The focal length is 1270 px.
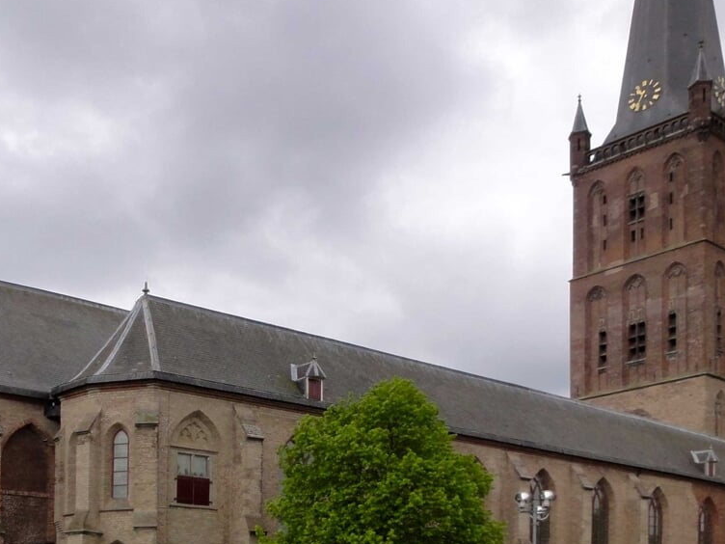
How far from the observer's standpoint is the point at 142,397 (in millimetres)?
41568

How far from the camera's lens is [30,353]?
4481cm

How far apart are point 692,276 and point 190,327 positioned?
130ft

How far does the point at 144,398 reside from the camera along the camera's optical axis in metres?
41.5

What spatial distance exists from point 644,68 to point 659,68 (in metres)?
1.25

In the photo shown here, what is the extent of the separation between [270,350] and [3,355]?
35.1ft

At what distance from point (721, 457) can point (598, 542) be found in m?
15.2

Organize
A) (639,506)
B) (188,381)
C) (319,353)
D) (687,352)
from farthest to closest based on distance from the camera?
(687,352), (639,506), (319,353), (188,381)

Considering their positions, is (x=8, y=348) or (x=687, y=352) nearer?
(x=8, y=348)

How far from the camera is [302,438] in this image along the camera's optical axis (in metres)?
41.5

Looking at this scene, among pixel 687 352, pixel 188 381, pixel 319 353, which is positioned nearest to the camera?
pixel 188 381

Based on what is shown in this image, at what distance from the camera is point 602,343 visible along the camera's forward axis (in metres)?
81.1

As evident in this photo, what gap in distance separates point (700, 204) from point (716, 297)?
5544mm

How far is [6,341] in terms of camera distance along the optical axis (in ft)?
146

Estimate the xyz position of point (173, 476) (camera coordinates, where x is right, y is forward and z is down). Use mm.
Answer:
(-6323, 41810, 6821)

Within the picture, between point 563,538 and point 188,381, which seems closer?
point 188,381

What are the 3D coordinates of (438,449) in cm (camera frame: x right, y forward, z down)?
(244, 4133, 578)

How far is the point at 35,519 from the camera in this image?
42.5m

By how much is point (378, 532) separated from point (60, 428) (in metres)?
12.2

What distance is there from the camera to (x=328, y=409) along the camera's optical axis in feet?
141

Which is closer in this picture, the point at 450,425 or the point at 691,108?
the point at 450,425

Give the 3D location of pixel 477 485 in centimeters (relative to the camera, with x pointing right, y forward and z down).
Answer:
(376, 4182, 701)

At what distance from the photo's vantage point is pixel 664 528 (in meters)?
66.6
